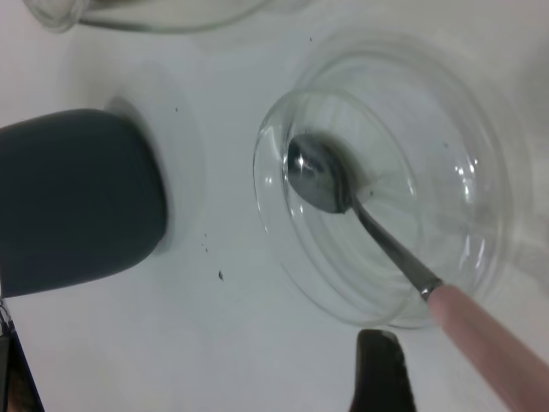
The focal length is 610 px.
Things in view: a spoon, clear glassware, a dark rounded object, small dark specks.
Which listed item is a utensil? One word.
Spoon
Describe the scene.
Clear glassware sits on a pale surface, with a spoon resting in it. A dark, rounded object lies to the left, and a few tiny dark specks are scattered nearby. Dark parts that look like the gripper reach in from the bottom edge.
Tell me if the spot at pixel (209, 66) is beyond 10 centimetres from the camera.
yes
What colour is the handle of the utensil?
Pink, with a silver neck
